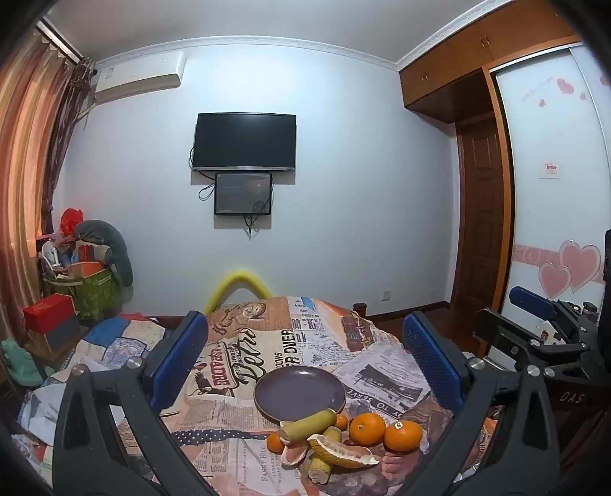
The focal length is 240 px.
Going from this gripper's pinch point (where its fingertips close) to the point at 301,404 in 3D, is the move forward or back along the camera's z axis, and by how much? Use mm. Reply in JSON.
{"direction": "forward", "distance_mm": 278}

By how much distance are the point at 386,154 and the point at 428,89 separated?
2.434 ft

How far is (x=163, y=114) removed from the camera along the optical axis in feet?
4.403

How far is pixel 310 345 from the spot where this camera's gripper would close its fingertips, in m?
0.624

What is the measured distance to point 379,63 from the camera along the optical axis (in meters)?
1.691

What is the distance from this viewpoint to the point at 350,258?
1.877m

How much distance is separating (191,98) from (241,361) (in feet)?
5.927

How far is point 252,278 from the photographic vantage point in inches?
65.38

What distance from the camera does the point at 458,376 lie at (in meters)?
0.064

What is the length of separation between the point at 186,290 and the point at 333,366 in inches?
55.08

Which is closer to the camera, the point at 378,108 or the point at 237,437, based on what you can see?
the point at 237,437

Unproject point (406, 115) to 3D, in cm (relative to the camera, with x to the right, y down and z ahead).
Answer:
(95.5, -125.0, 184.6)

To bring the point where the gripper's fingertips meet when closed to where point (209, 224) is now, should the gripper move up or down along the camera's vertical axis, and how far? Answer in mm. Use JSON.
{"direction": "up", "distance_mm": 189}

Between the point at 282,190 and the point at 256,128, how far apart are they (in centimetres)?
49.9

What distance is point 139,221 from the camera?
141.0cm

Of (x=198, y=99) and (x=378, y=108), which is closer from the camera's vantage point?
(x=198, y=99)

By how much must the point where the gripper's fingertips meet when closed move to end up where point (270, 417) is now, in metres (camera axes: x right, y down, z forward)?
(-0.070, 0.299, 0.233)

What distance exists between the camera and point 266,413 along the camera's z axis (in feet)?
1.189

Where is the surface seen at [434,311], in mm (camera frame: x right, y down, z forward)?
(1363, 694, 2182)

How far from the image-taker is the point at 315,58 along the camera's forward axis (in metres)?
1.568

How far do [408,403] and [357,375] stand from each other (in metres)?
0.151

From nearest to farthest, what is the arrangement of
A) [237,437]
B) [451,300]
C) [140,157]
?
[237,437] → [140,157] → [451,300]

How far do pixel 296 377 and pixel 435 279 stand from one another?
7.120 ft

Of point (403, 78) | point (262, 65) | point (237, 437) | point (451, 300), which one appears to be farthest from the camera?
point (451, 300)

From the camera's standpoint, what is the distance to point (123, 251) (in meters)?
1.315

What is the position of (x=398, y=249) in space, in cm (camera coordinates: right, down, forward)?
(81.9, 2.7, 199.2)
